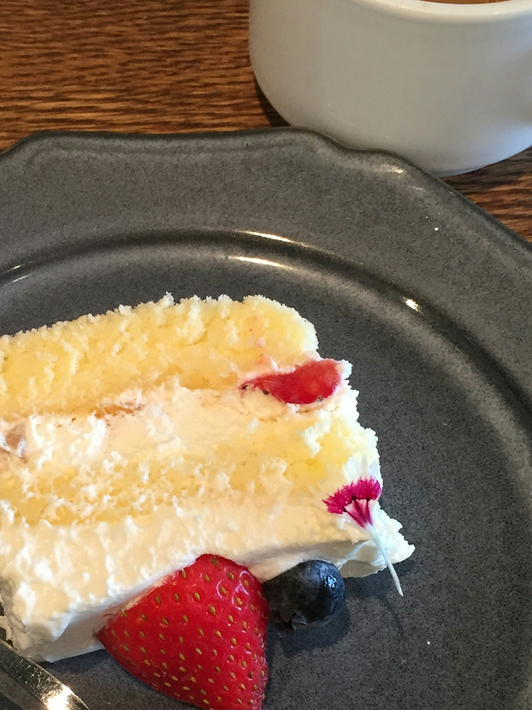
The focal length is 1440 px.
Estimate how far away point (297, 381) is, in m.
0.34
